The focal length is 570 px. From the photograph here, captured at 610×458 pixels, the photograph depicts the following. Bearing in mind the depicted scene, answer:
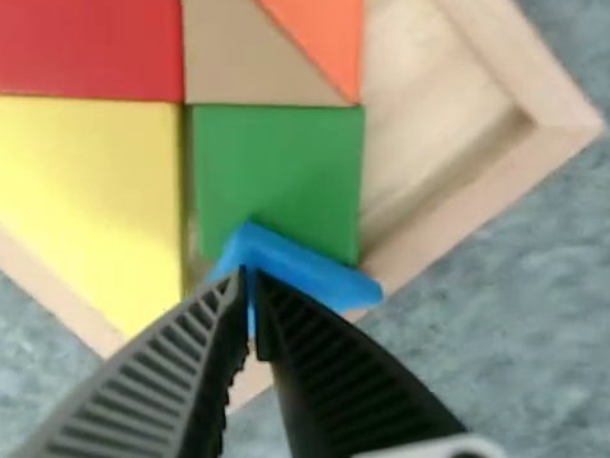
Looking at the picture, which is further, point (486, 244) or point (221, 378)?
point (486, 244)

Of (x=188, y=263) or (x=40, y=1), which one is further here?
(x=188, y=263)

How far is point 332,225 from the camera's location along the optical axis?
0.127 metres

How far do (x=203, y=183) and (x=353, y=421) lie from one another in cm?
6.2

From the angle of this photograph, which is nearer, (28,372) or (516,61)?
(516,61)

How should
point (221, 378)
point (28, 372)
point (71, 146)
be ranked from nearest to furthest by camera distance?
point (221, 378) < point (71, 146) < point (28, 372)

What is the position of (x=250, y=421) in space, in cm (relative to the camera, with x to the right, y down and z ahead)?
(-1.4, 5.1, 15.5)

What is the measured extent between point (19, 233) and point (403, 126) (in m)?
0.090

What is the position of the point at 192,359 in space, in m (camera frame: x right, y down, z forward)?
(-0.019, 0.022, 0.099)

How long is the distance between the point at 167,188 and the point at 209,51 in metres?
0.031

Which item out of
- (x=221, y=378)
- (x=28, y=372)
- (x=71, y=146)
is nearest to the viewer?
(x=221, y=378)

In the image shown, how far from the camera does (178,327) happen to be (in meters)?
0.105

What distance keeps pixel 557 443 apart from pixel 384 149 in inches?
3.63

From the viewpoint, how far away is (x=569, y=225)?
0.432 feet

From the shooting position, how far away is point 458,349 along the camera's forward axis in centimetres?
14.4

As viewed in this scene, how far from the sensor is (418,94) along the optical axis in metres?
0.121

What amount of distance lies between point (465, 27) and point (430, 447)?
7.9 cm

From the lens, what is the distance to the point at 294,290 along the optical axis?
0.117 meters

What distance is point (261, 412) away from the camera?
0.154 m

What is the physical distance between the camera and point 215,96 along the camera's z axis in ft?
0.384

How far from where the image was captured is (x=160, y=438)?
0.270 feet

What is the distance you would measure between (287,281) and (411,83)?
50 mm

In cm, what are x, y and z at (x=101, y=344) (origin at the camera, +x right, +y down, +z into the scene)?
(-4.9, 2.8, 14.1)
